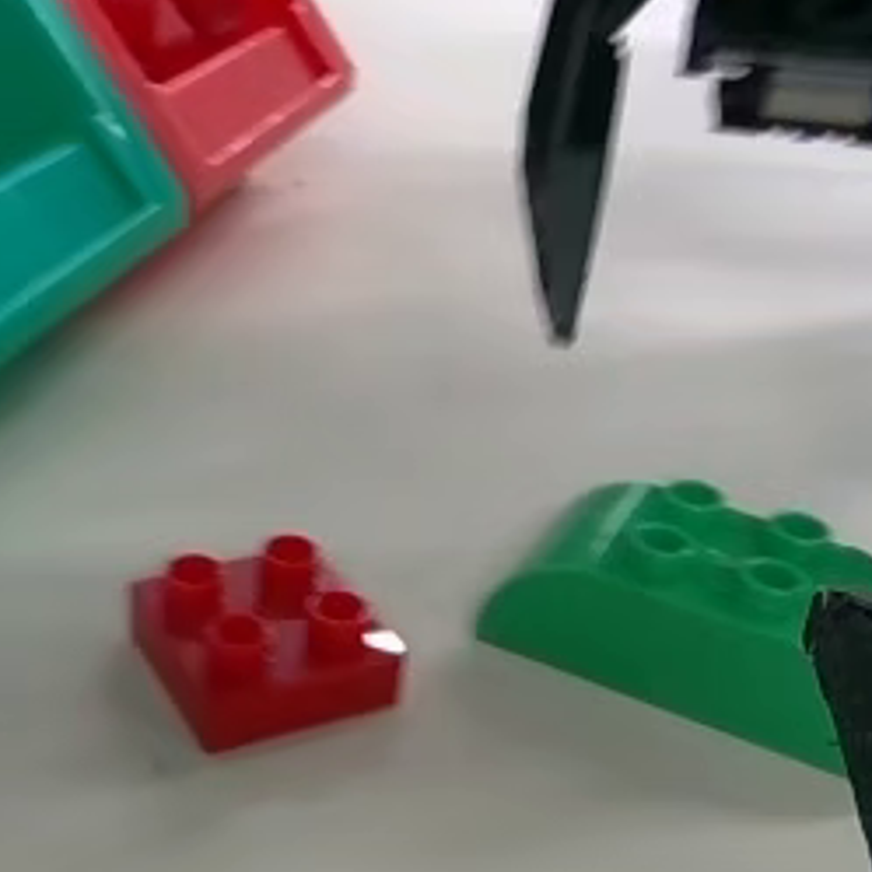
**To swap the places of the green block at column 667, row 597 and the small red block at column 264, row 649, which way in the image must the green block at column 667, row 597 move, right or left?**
Left.

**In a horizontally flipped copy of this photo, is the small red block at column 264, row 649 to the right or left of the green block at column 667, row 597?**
Right.

